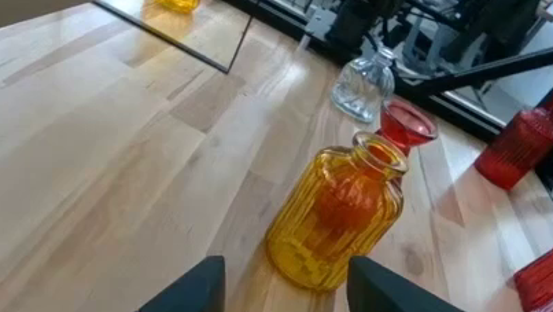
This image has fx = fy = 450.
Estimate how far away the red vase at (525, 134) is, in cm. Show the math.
True size ≈ 5.5 cm
Edge pixels: (511, 121), (545, 153)
Size in the image = √((545 − 511)² + (153 − 121)²) = 47 px
Depth = focal length × true size ÷ size in the image = 450 × 5.5 ÷ 47 = 52.7 cm
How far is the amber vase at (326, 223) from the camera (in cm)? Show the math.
True size ≈ 10.1 cm
Edge pixels: (286, 275), (391, 143)
Size in the image = √((391 − 286)² + (275 − 143)²) = 169 px
Depth = focal length × true size ÷ size in the image = 450 × 10.1 ÷ 169 = 26.9 cm
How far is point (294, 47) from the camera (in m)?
0.651
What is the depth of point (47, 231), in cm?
23.5
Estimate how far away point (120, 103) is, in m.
0.353
